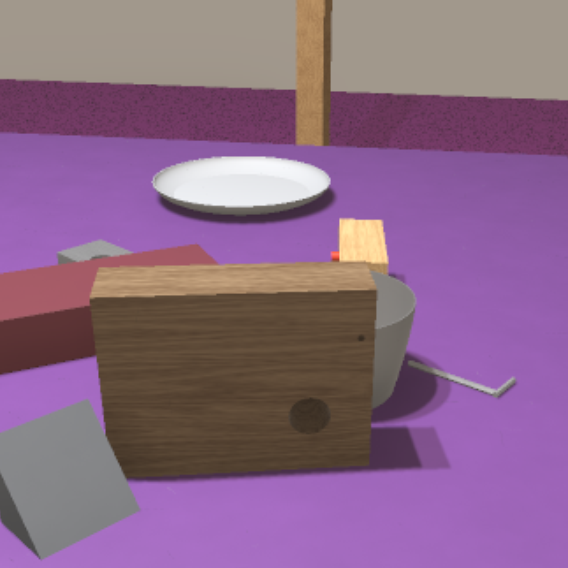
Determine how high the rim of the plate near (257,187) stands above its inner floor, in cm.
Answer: 1.8 cm
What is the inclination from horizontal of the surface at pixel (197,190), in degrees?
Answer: 1°
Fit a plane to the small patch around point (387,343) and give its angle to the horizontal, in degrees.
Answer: 83°
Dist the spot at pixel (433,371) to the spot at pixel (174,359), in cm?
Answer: 24.7 cm
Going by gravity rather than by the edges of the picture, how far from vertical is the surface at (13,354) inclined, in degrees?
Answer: 0°
